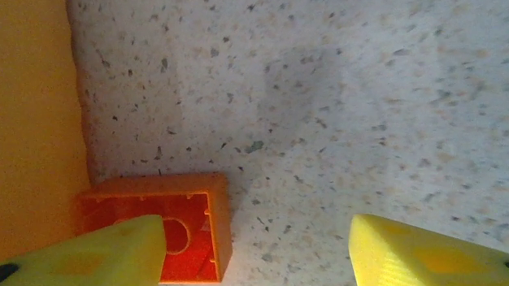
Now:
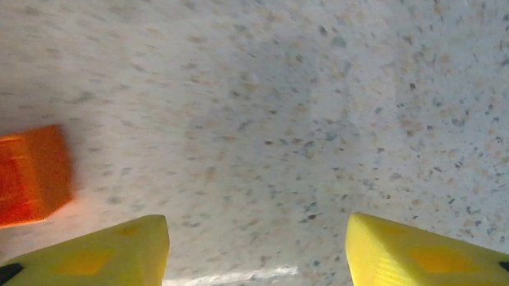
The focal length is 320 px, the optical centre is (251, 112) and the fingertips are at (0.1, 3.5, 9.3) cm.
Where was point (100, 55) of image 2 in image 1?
[280, 105]
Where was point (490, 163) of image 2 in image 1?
out of view
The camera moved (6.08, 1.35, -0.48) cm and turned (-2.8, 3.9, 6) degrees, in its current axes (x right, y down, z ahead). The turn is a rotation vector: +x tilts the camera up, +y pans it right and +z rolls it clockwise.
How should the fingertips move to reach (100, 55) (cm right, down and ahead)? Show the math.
Match in image 1: (280, 105)
Lens distortion: small
Corrected for the turn = (280, 105) rotated by (2.8, -3.9, -6) degrees = (257, 88)
Disparity in x = 257 - 100 = 157 px
Pixels from centre = 257 - 251 = 6 px
Depth = (focal length * move right - pixels from centre * move ahead) / disparity = (320 * 6.08 - 6 * (-0.48)) / 157 = (1945.6 - (-2.88)) / 157 = 1948.48 / 157 = 12.4 cm
Right of the camera = (x - centre x) * depth / focal length = (100 - 251) * 12.4 / 320 = -5.9 cm
Down from the camera = (y - centre y) * depth / focal length = (55 - 112) * 12.4 / 320 = -2.2 cm
Offset = (right, down, depth) - fingertips = (-5.9, -2.2, 12.4) - (0.1, 3.5, 9.3) = (-6.0, -5.7, 3.1) cm
Between the fingers? no
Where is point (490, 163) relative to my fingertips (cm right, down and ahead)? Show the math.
Match in image 1: out of view, so can't triangulate
Depth: about 12.0 cm
Right of the camera: about 9.1 cm
Down from the camera: about 2.0 cm
Offset = (right, down, depth) - fingertips = (9.1, 2.0, 12.0) - (0.1, 3.5, 9.3) = (9.0, -1.5, 2.7) cm
Between the fingers? no
